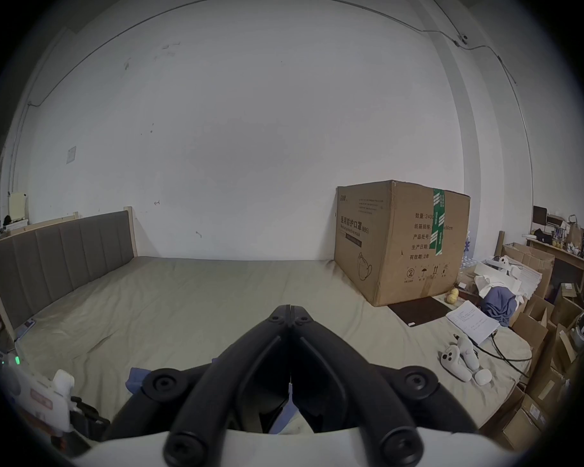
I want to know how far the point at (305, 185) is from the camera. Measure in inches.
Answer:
That's 44.9 inches.
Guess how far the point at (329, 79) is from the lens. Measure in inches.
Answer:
About 38.9 inches.
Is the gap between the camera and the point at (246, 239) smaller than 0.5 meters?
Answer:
No.
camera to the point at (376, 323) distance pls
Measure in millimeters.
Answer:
Its depth is about 539 millimeters.
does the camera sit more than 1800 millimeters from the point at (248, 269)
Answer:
No.
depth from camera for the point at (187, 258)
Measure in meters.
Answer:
It's roughly 1.107 meters from the lens.
